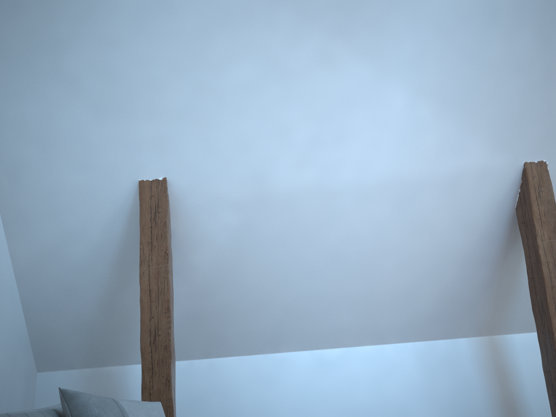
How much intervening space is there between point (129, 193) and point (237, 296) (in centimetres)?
89

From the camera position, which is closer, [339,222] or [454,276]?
[339,222]

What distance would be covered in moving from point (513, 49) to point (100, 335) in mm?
2882

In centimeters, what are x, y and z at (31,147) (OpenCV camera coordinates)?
(-128, -32, 251)

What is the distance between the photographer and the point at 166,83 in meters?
2.47

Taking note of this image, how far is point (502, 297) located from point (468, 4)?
1833 mm

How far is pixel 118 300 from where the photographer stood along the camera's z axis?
2.86 m

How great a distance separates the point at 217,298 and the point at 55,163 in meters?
1.19

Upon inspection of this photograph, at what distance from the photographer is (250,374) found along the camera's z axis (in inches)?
121

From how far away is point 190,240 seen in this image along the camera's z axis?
2782 millimetres

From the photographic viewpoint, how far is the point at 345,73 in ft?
8.35

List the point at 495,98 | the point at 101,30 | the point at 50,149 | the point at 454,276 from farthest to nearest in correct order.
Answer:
the point at 454,276 > the point at 495,98 > the point at 50,149 > the point at 101,30

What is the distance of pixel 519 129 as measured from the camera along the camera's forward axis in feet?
9.06

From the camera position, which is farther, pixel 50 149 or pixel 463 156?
pixel 463 156

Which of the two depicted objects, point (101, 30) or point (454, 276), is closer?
point (101, 30)

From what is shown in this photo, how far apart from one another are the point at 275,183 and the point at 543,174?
158cm

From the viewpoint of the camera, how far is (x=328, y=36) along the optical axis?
2.47 m

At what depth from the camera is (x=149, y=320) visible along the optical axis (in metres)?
2.49

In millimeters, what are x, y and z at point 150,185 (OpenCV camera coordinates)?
(-694, -126, 2626)

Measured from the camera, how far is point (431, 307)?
3.12m

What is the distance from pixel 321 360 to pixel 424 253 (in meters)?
0.95

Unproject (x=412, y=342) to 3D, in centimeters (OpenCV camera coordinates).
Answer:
(90, 89, 320)

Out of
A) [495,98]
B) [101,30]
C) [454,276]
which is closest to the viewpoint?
[101,30]
